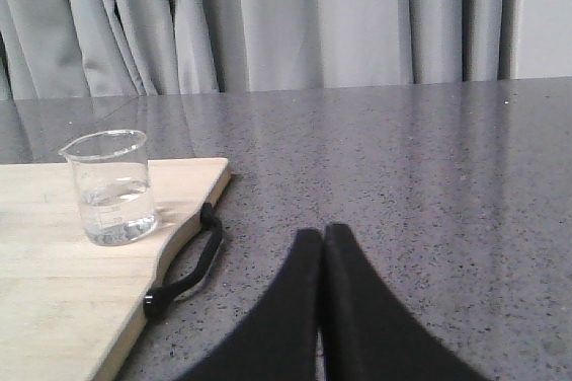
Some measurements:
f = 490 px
Is the black strap handle seen at <210, 251> further left than the gripper is? Yes or no?
yes

what's the forward distance to the black strap handle seen at <210, 251> from the fingertips along the gripper's axis
Report lengths in m. No need to be exact. Just the number.
0.16

